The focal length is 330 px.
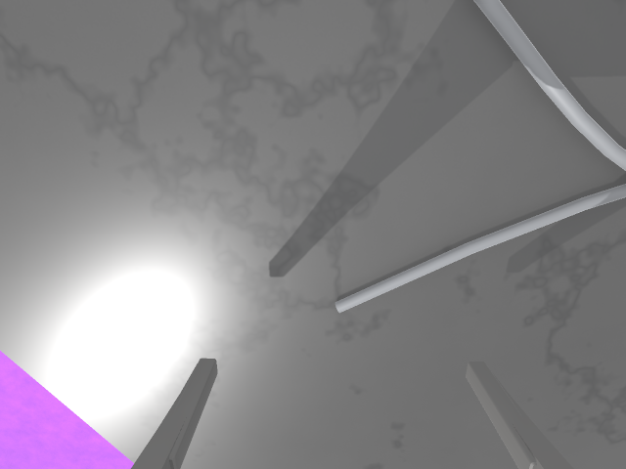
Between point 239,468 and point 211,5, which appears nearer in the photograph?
point 211,5

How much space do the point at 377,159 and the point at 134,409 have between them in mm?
192

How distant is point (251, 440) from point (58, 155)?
0.600 feet

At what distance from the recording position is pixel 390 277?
0.162 metres

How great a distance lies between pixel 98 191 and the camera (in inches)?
5.74

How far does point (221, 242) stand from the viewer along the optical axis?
155 millimetres

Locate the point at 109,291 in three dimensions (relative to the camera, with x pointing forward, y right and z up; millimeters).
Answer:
(163, -101, -28)

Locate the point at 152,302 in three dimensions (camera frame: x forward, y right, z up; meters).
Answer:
(0.165, -0.081, -0.034)

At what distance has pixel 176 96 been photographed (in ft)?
0.437

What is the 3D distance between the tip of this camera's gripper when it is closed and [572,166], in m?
0.134

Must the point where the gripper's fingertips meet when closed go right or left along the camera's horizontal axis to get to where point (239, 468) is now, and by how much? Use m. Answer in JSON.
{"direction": "left", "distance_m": 0.058}

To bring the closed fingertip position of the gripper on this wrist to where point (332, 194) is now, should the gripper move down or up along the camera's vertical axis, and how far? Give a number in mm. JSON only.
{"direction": "up", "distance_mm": 72}

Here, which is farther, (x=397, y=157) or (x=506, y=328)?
(x=506, y=328)

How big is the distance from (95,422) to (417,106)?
242 millimetres

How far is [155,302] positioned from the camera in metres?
0.165

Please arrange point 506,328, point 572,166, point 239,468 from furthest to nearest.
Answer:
point 239,468, point 506,328, point 572,166

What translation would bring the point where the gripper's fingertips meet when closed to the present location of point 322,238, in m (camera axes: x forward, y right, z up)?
(0.020, -0.007, 0.053)

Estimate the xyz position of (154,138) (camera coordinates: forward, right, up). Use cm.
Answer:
(13.9, -6.7, 4.1)

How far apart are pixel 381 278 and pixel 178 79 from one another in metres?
0.126

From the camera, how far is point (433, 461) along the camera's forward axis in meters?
0.205

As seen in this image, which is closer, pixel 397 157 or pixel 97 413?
pixel 397 157

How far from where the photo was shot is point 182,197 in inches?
5.80

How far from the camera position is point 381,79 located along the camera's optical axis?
0.433 ft

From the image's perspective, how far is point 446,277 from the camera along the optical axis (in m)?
0.162

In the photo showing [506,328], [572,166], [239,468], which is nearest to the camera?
[572,166]

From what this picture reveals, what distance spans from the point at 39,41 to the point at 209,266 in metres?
0.110

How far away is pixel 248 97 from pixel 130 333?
0.134 meters
